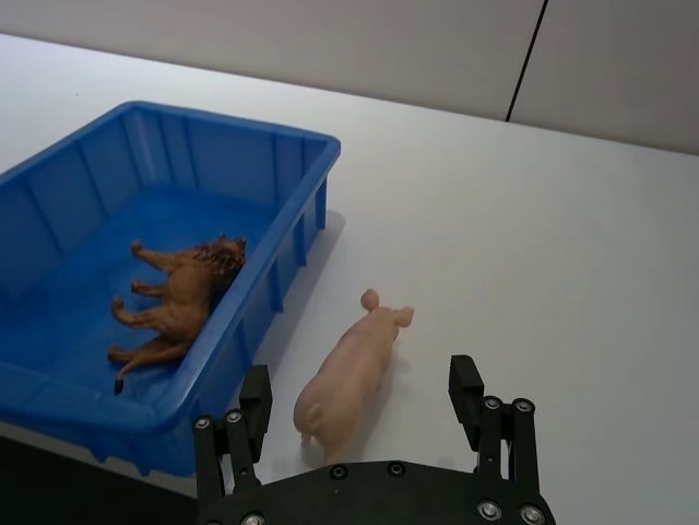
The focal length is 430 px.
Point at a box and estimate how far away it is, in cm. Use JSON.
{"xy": [225, 123], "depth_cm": 32.8}
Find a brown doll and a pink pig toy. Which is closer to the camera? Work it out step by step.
Brown doll: at (174, 302), depth ≈ 25.0 cm
Pink pig toy: at (351, 366), depth ≈ 20.3 cm
Depths: 20.3 < 25.0
Closer to the camera: pink pig toy
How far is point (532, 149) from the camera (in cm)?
49.2
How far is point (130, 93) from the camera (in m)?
0.520
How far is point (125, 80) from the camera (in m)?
0.549
